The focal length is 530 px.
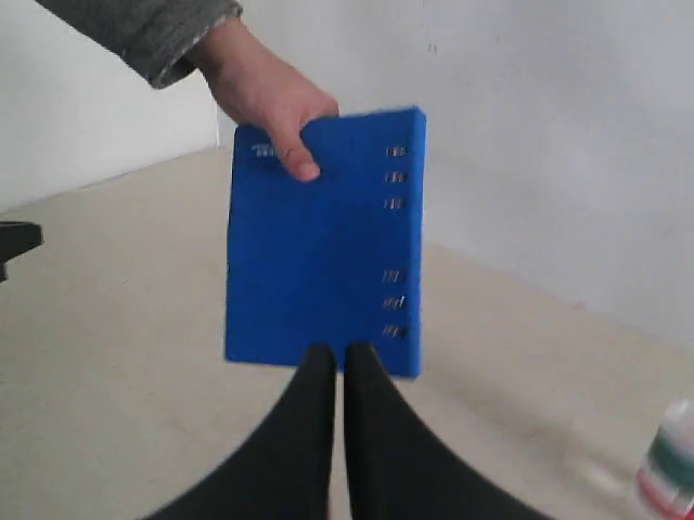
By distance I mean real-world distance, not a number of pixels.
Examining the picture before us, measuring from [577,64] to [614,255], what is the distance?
0.803ft

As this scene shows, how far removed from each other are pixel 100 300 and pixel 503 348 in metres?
0.55

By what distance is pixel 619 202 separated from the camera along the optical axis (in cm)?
65.3

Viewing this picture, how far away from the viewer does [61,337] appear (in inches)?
27.29

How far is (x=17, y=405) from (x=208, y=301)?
0.25 meters

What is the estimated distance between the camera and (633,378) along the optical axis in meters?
0.62

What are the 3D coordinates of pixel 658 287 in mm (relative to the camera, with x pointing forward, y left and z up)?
(668, -388, -62)

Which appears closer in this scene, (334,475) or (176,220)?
(334,475)

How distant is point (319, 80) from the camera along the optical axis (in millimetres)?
914

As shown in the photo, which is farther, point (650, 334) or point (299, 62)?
point (299, 62)

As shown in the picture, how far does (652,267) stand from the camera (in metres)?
0.66

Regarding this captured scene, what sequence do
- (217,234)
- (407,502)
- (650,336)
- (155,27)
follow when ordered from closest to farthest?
1. (407,502)
2. (155,27)
3. (650,336)
4. (217,234)

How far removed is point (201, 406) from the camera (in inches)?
23.38

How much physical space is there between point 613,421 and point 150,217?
0.77m

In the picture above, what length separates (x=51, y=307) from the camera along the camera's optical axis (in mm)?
744

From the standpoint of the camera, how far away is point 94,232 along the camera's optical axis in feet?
2.97

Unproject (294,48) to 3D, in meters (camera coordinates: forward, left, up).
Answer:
(0.921, 0.087, 0.325)
